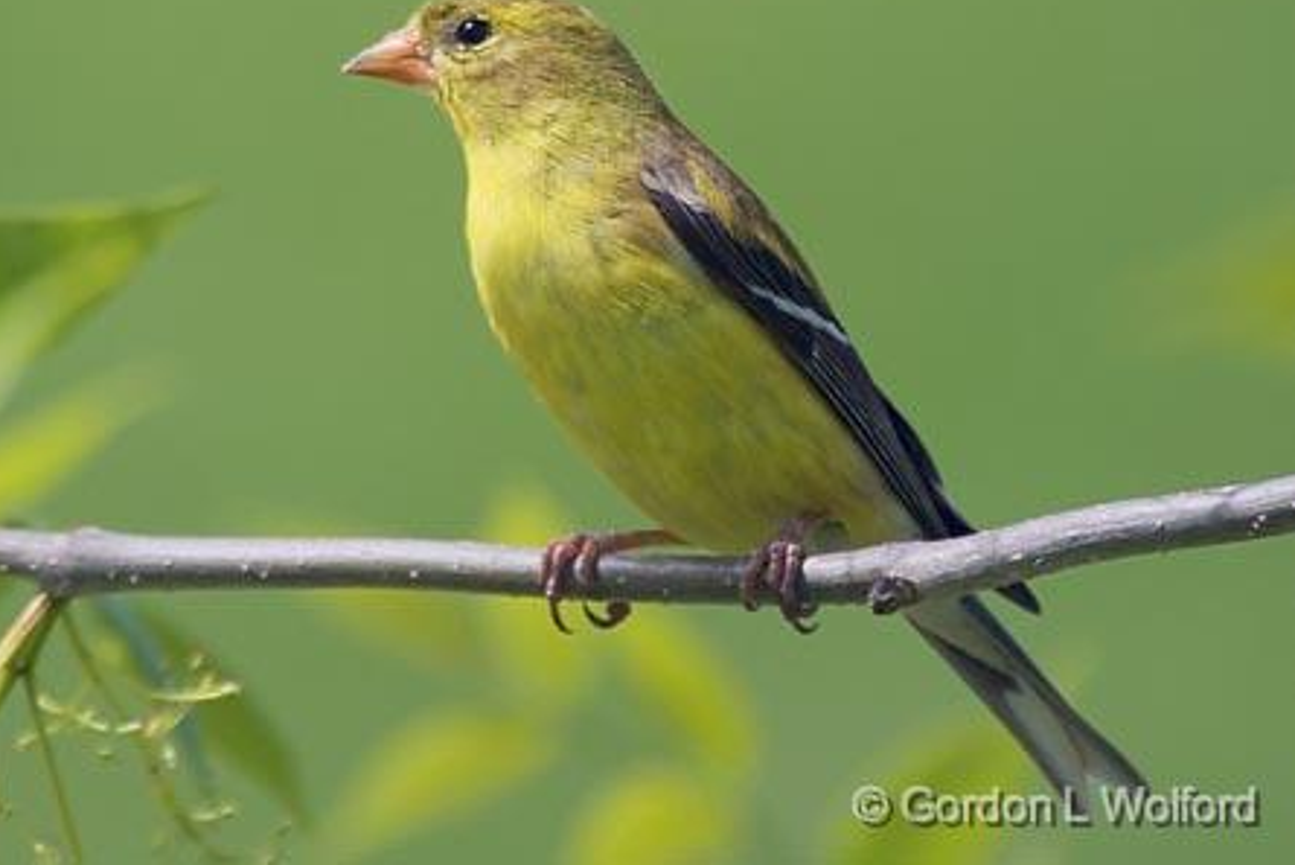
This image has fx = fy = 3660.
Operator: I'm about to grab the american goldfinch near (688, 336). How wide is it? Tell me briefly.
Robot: Probably around 4.3 cm.
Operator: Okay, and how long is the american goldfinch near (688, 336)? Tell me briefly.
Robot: About 11.5 cm.
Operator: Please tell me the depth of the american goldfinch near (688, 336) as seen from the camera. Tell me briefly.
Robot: Close to 39.8 cm.
